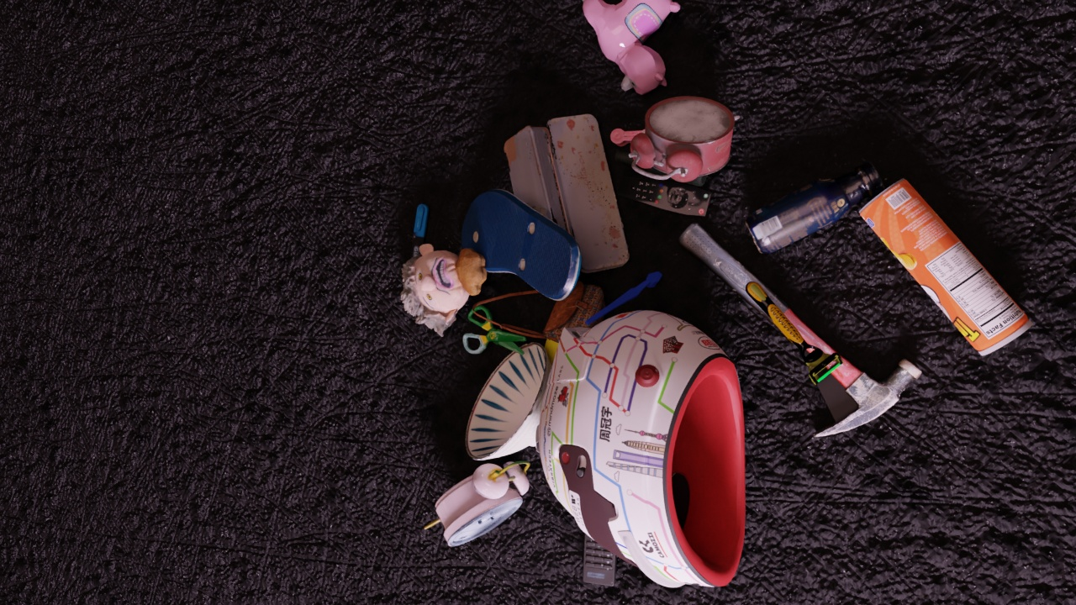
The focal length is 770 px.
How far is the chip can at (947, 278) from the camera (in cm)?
88.2
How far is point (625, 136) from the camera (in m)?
1.02
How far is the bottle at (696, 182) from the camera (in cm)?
101.9
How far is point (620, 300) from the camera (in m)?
0.96
